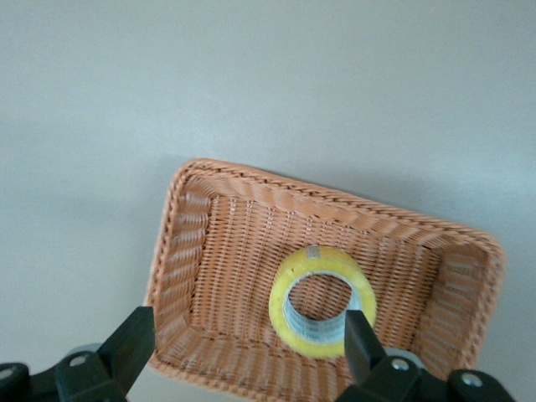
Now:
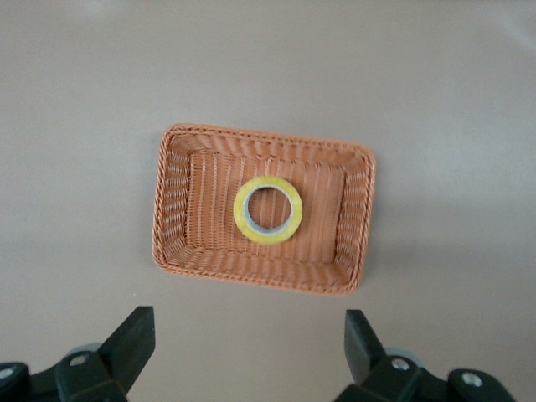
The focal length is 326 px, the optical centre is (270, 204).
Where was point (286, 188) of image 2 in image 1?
[356, 280]
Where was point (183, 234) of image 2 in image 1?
[189, 309]
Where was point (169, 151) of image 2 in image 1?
[183, 196]
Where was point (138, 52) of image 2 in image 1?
[155, 35]
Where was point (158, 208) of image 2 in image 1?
[156, 281]
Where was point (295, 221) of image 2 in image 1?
hidden
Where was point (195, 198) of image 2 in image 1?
[212, 261]
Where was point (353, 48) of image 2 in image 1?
[484, 72]
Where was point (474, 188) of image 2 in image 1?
out of view
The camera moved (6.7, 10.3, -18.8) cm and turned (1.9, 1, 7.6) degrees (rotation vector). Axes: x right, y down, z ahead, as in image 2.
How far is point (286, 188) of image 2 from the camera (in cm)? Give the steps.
Same point in image 1: (356, 280)
Lens distortion: small
With the camera's turn undone = (356, 280) rotated by (-1.9, -1, -7.6) degrees = (361, 279)
Shift in y = 279 - 188 = 91 px
Pixels from centre = 279 - 204 = 75 px
Depth = (focal length × move down - pixels from centre × move ahead) / shift = (326 × 10.3 - 75 × (-18.8)) / 91 = (3357.8 - (-1410)) / 91 = 4767.8 / 91 = 52.4 cm
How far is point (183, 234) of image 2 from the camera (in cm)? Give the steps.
Same point in image 1: (189, 309)
Lens distortion: small
With the camera's turn undone = (189, 309) rotated by (-1.9, -1, -7.6) degrees = (198, 332)
Shift in y = 332 - 234 = 98 px
Pixels from centre = 332 - 204 = 128 px
Depth = (focal length × move down - pixels from centre × move ahead) / shift = (326 × 10.3 - 128 × (-18.8)) / 98 = (3357.8 - (-2406.4)) / 98 = 5764.2 / 98 = 58.8 cm
